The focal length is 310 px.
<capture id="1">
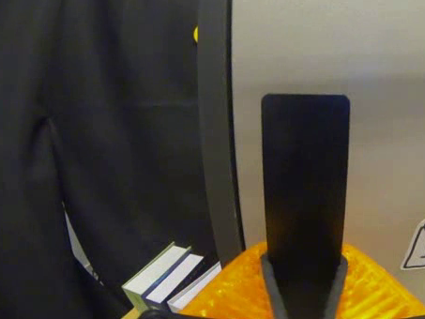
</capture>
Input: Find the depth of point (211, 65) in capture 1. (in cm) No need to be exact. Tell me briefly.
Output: Point (211, 65) in capture 1 sits about 13cm away.
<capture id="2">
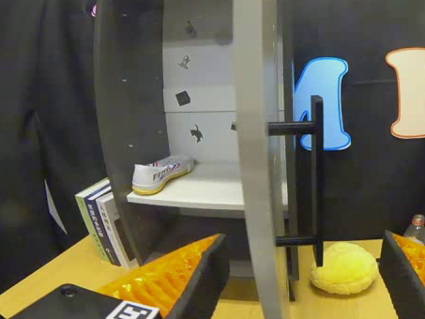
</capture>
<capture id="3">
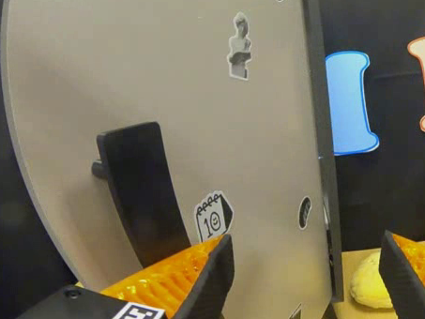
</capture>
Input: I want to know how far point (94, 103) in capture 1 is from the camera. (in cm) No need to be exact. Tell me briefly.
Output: It's roughly 80cm from the lens.
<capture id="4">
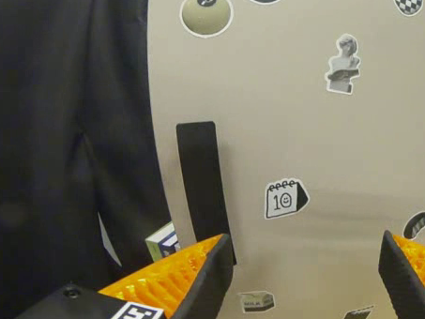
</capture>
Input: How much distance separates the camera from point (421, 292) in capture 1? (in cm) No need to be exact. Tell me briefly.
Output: 14cm, roughly.
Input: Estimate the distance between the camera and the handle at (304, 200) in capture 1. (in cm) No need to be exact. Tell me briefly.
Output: Somewhere near 10cm.
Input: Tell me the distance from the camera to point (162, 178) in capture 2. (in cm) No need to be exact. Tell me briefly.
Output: Its depth is about 71cm.
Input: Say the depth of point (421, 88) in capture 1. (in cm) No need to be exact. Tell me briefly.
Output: Around 10cm.
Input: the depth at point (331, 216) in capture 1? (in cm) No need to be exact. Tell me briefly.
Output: It's about 10cm away.
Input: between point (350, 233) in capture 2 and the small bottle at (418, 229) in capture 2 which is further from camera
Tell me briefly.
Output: Point (350, 233) in capture 2 sits farther back.
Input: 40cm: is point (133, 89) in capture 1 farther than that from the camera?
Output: yes
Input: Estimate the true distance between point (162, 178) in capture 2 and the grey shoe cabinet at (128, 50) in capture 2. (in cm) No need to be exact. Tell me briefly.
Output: Around 34cm, point to point.
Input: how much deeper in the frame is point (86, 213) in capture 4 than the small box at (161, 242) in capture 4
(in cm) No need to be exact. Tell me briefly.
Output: by 33cm
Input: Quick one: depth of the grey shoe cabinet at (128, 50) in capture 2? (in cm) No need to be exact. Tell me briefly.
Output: Estimated at 66cm.
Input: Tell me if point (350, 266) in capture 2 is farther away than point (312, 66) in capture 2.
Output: no
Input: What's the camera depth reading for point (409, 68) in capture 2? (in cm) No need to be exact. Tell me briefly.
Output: I'd estimate 72cm.
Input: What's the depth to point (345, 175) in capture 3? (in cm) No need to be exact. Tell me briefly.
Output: 79cm.
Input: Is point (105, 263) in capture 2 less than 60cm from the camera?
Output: no
